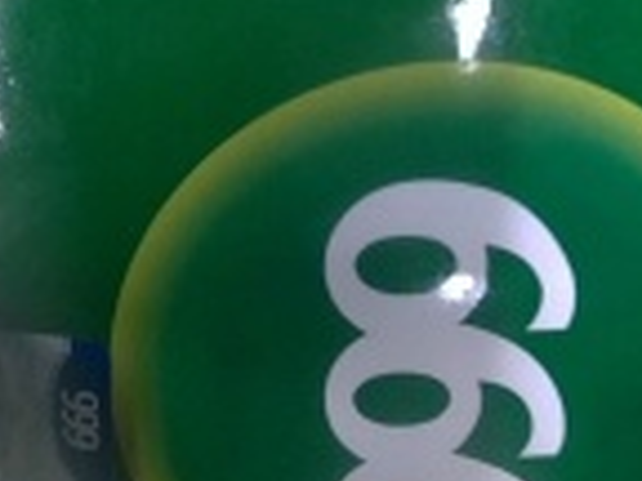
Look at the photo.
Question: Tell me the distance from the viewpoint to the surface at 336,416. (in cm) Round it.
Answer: 8

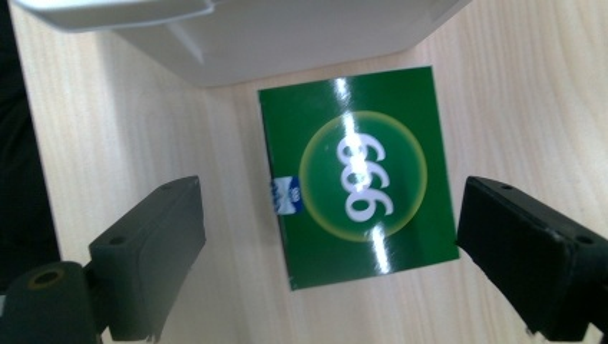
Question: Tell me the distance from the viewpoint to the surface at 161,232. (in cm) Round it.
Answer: 7

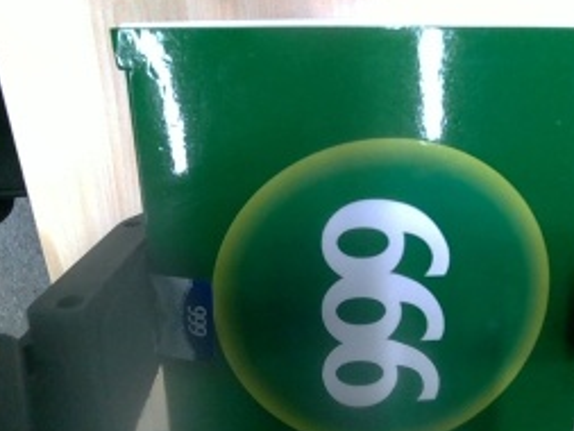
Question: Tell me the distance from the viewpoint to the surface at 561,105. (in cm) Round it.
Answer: 7

